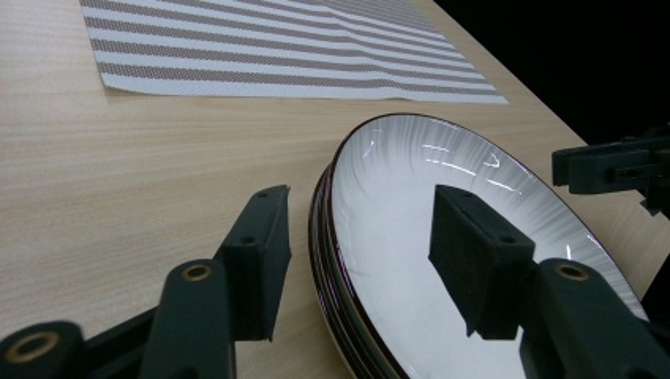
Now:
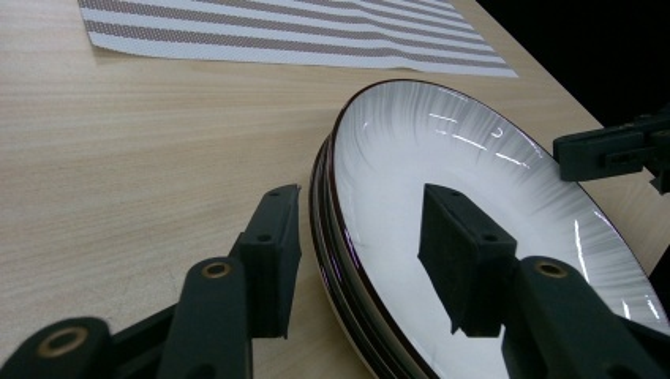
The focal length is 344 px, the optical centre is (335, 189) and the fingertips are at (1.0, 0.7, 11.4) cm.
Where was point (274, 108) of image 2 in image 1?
[274, 140]
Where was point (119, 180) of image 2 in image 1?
[128, 214]
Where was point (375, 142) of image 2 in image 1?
[372, 173]
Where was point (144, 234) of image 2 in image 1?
[152, 266]
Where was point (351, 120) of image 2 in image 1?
[350, 152]
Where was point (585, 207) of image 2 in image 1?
[577, 231]
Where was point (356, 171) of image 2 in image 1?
[353, 201]
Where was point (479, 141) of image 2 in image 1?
[472, 169]
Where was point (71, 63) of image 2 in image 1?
[85, 103]
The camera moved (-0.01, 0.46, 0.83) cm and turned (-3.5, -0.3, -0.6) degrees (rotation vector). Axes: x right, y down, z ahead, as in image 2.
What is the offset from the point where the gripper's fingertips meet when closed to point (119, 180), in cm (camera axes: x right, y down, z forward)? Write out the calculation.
Same point in image 1: (128, 214)
Lens distortion: small
Corrected for the turn = (128, 214) rotated by (3.5, 0.3, 0.6) degrees = (131, 191)
Disparity in x = 131 - 119 = 12 px
Pixels from centre = 131 - 335 = -204 px
Depth = (focal length * move right - pixels from centre * move ahead) / disparity = (344 * (-0.01) - (-204) * 0.83) / 12 = (-3.44 - (-169.32)) / 12 = 165.88 / 12 = 13.8 cm
Right of the camera = (x - centre x) * depth / focal length = (119 - 335) * 13.8 / 344 = -8.7 cm
Down from the camera = (y - centre y) * depth / focal length = (180 - 189) * 13.8 / 344 = -0.4 cm
Offset = (right, down, depth) - fingertips = (-8.7, -0.4, 13.8) - (1.0, 0.7, 11.4) = (-9.7, -1.1, 2.4) cm
Between the fingers? no
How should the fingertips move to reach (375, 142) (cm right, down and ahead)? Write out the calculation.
Same point in image 1: (372, 173)
Lens distortion: small
Corrected for the turn = (372, 173) rotated by (3.5, 0.3, 0.6) degrees = (374, 152)
Disparity in y = 152 - 142 = 10 px
Pixels from centre = 152 - 189 = -37 px
Depth = (focal length * move down - pixels from centre * move ahead) / disparity = (344 * 0.46 - (-37) * 0.83) / 10 = (158.24 - (-30.71)) / 10 = 188.95 / 10 = 18.9 cm
Right of the camera = (x - centre x) * depth / focal length = (375 - 335) * 18.9 / 344 = 2.2 cm
Down from the camera = (y - centre y) * depth / focal length = (142 - 189) * 18.9 / 344 = -2.6 cm
Offset = (right, down, depth) - fingertips = (2.2, -2.6, 18.9) - (1.0, 0.7, 11.4) = (1.2, -3.3, 7.5) cm
Between the fingers? no
